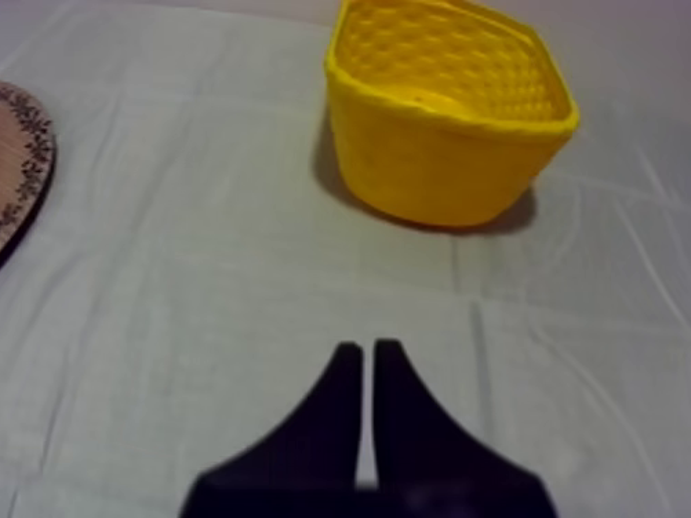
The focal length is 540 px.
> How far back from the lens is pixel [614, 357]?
About 33.2 centimetres.
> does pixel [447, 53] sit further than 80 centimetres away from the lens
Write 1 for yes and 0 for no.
0
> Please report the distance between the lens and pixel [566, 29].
About 57.2 centimetres.
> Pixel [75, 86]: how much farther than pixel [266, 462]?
About 36.6 centimetres.
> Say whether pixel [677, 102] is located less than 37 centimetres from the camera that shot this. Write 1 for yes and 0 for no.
0
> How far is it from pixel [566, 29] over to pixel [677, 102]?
About 20.0 centimetres.
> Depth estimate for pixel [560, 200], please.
About 44.0 centimetres.
